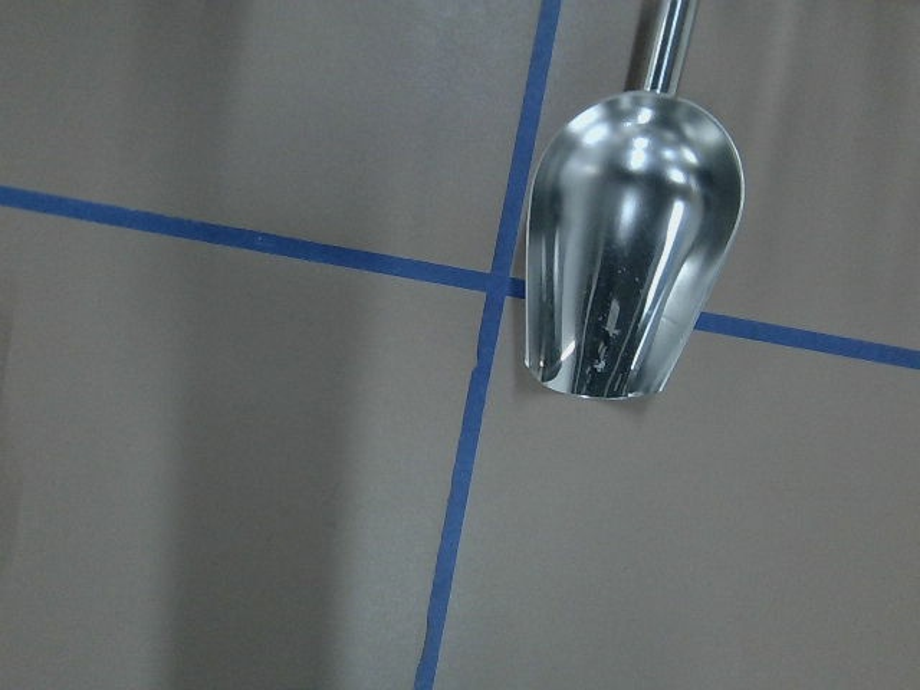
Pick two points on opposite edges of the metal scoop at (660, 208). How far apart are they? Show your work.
Actual size ~ 9.3 cm
Edges: (541, 162), (732, 237)
Size in the image = sqrt((732 - 541)**2 + (237 - 162)**2) = 205 px
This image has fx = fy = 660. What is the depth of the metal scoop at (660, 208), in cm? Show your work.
Distance = focal length * actual size / size in the image = 660 * 9.3 / 205 = 29.9 cm
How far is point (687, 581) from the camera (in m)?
0.350
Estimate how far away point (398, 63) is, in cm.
33.1
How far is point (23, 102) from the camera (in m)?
0.326
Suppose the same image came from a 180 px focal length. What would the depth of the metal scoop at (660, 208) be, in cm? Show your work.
Distance = focal length * actual size / size in the image = 180 * 9.3 / 205 = 8.2 cm
